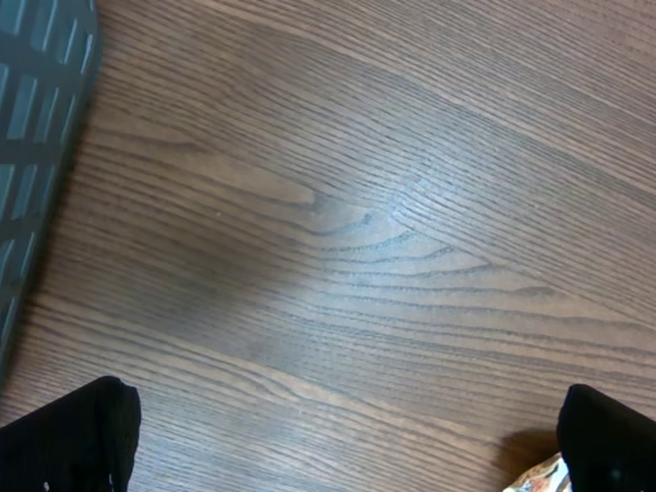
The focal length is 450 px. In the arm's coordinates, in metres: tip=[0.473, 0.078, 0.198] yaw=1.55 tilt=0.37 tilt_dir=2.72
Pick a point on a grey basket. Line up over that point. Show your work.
Grey basket: pixel (2, 53)
Where the gripper would land: (297, 263)
Gap right in the image ≈ -0.105 m
Gap up in the image ≈ 0.092 m
Image right, in the arm's axes = (cos(yaw), sin(yaw)) = (cos(1.55), sin(1.55)) = (0.021, 1.000)
Image up, in the arm's axes = (-sin(yaw), cos(yaw)) = (-1.000, 0.021)
Move = gap right × image right + gap up × image up = -0.105 × (0.021, 1.000) + 0.092 × (-1.000, 0.021) = (-0.094, -0.103) m
New position = tip + move = (0.473, 0.078) + (-0.094, -0.103) = (0.379, -0.025) m
Length of the move = √((-0.094)² + (-0.103)²) = 0.139 m
Lined up before moving (within 0.02 m)? 0.139 ≥ 0.02, so no
